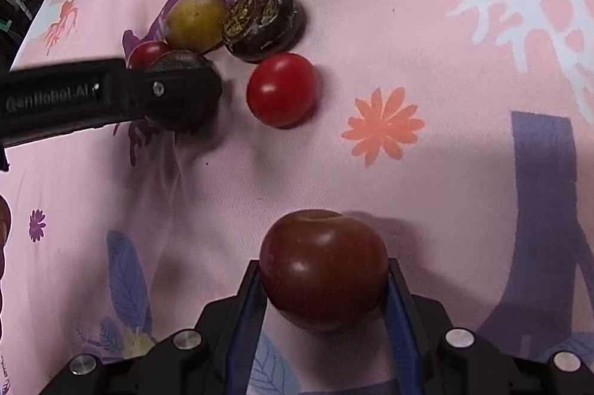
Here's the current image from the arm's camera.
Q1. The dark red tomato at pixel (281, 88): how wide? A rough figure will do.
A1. 3 cm.

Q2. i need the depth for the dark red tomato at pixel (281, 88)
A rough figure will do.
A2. 14 cm.

